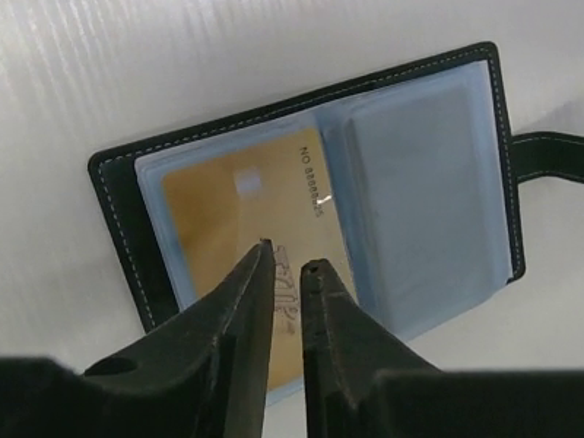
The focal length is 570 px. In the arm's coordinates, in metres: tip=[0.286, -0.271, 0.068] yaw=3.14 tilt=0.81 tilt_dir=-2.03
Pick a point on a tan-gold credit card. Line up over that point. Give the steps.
Tan-gold credit card: at (240, 199)
Spot straight below the gripper: (237, 238)
Error right in the picture ≈ 0.001 m
Error up in the picture ≈ 0.012 m
Picture right, in the arm's axes = (cos(yaw), sin(yaw)) = (cos(3.14), sin(3.14)) = (-1.000, 0.002)
Picture up, in the arm's axes = (-sin(yaw), cos(yaw)) = (-0.002, -1.000)
Move = error right × picture right + error up × picture up = 0.001 × (-1.000, 0.002) + 0.012 × (-0.002, -1.000) = (-0.001, -0.012) m
New position = tip + move = (0.286, -0.271) + (-0.001, -0.012) = (0.285, -0.283) m
Distance to move = √((-0.001)² + (-0.012)²) = 0.012 m
Lined up before the move (within 0.02 m)? 0.012 < 0.02, so yes
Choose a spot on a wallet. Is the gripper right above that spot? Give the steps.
Wallet: at (386, 174)
Spot straight below the gripper: (237, 238)
Error right in the picture ≈ 0.056 m
Error up in the picture ≈ 0.017 m
Picture right, in the arm's axes = (cos(yaw), sin(yaw)) = (cos(3.14), sin(3.14)) = (-1.000, 0.002)
Picture up, in the arm's axes = (-sin(yaw), cos(yaw)) = (-0.002, -1.000)
Move = error right × picture right + error up × picture up = 0.056 × (-1.000, 0.002) + 0.017 × (-0.002, -1.000) = (-0.056, -0.017) m
New position = tip + move = (0.286, -0.271) + (-0.056, -0.017) = (0.230, -0.288) m
Distance to move = √((-0.056)² + (-0.017)²) = 0.059 m
Lined up (within 0.02 m)? 0.059 ≥ 0.02, so no
